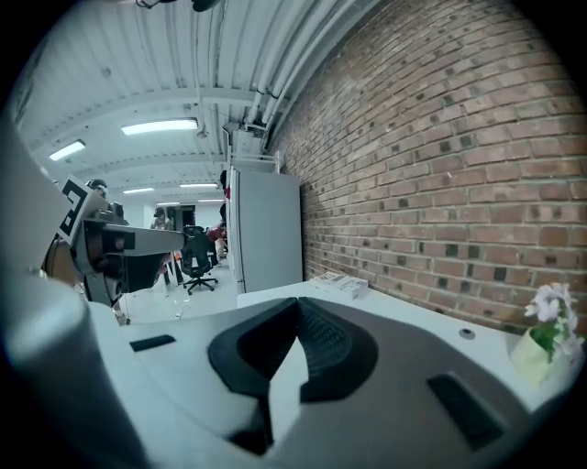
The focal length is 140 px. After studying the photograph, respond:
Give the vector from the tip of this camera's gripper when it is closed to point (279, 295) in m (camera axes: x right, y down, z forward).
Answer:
(-0.076, 0.254, 0.489)

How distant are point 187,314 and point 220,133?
3.093 metres

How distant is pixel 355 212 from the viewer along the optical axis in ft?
2.357

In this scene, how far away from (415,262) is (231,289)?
2423 mm

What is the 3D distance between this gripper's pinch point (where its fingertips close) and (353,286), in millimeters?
594

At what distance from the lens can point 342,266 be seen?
81.9cm

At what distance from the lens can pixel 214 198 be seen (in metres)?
3.856

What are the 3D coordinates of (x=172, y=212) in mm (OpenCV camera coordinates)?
(-3838, -493, 3389)

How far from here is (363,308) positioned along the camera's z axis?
1.504ft

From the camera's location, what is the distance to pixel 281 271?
107.6cm

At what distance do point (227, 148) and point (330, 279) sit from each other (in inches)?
116.86

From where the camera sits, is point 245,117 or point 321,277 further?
point 245,117

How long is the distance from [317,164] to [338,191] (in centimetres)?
34.1

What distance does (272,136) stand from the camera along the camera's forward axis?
7.001 ft

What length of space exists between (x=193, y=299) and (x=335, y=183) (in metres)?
2.420

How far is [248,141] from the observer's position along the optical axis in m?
2.124

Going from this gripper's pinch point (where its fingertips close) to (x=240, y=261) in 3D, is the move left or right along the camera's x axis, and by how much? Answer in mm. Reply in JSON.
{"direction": "left", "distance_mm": 401}

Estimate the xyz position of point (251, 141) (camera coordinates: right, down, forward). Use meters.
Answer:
(-0.806, -1.552, 2.139)

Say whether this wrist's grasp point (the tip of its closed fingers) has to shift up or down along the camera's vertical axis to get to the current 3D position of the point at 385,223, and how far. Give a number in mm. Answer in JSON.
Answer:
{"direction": "up", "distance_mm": 75}

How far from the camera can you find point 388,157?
0.507 metres

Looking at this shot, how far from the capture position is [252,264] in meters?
0.977

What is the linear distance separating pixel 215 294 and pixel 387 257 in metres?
2.349

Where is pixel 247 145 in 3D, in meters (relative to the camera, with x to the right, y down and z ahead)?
(-0.924, -1.549, 2.235)

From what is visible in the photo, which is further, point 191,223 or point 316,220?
point 191,223

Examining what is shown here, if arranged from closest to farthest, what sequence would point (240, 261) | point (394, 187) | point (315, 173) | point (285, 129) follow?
1. point (394, 187)
2. point (240, 261)
3. point (315, 173)
4. point (285, 129)

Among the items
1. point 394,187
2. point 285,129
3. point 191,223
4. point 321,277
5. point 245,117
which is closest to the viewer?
point 394,187

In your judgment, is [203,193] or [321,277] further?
[203,193]
